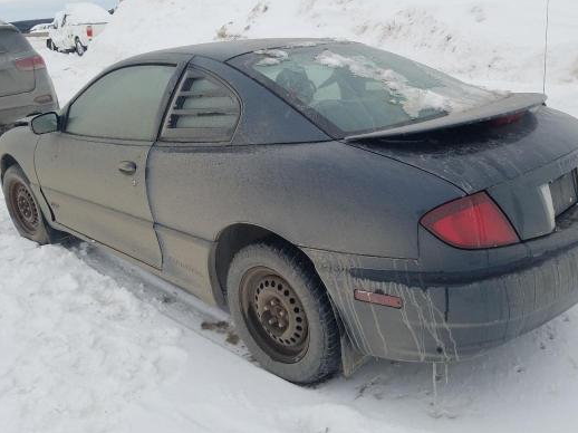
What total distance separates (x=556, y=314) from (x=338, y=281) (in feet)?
2.94

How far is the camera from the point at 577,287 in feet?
8.01

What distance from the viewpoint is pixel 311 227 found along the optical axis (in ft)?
8.16

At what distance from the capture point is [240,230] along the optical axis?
2.95 meters

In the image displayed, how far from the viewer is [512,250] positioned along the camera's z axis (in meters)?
2.26

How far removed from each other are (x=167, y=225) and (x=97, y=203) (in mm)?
757

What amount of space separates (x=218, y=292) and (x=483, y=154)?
1505 millimetres

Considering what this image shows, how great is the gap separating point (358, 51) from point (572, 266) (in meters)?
1.70

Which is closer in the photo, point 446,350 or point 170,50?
point 446,350

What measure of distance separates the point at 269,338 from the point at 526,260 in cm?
128

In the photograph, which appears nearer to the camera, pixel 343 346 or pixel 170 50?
pixel 343 346

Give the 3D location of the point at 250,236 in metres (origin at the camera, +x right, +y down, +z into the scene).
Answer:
(-0.19, 0.10, 2.97)

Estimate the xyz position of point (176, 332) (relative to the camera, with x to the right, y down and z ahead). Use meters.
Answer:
(-0.62, 0.64, 3.36)

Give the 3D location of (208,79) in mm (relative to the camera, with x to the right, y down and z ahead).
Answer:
(-413, -698, 3077)

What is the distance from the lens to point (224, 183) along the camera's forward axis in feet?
9.33

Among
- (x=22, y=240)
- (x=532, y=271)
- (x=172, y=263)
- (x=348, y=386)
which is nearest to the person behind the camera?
(x=532, y=271)

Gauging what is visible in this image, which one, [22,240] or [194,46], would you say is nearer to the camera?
[194,46]

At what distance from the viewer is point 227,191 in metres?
2.84

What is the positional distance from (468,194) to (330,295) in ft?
2.30

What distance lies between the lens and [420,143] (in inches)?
96.2

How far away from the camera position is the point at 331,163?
246 cm

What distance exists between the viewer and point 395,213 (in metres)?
2.25

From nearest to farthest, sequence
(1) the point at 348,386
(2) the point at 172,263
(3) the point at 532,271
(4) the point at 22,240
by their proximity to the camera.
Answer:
1. (3) the point at 532,271
2. (1) the point at 348,386
3. (2) the point at 172,263
4. (4) the point at 22,240
